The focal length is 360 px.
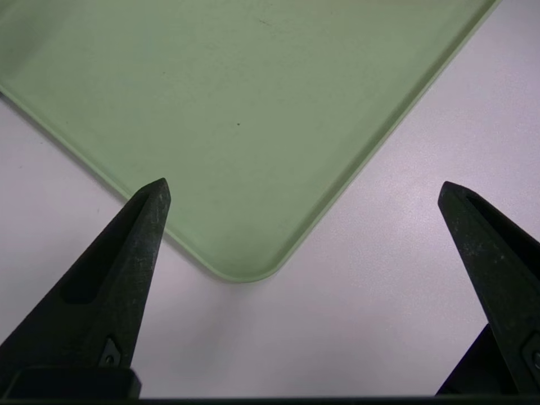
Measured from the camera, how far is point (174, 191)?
0.25 meters

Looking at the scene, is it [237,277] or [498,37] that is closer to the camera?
[237,277]

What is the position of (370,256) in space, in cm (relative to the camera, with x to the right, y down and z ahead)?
(7.2, 3.9, 25.7)

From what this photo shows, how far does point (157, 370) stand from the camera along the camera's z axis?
242 mm

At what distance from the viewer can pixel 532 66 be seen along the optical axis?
0.28 metres

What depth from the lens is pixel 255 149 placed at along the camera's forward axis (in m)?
0.26

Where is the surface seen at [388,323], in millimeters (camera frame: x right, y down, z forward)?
(84, 85, 253)

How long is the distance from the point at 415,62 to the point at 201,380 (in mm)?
276

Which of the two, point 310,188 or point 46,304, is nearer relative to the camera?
point 46,304

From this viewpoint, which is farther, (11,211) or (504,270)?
(11,211)

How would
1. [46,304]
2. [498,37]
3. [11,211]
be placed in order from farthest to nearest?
1. [498,37]
2. [11,211]
3. [46,304]

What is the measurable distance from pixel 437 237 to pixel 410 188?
1.62 inches

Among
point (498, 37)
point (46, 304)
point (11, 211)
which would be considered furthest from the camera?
point (498, 37)

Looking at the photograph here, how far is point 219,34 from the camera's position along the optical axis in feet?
0.88

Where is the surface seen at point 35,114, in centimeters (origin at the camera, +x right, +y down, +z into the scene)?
(-16.3, -6.1, 25.4)

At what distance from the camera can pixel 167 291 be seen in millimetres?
248

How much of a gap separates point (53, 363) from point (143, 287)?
0.03 metres

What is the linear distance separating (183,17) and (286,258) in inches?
7.50

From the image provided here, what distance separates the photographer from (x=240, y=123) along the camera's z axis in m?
0.26

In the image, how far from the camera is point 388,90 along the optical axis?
269mm

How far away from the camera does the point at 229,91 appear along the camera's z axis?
10.35 inches

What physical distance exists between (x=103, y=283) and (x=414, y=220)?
23.1 centimetres

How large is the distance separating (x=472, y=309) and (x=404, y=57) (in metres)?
0.19
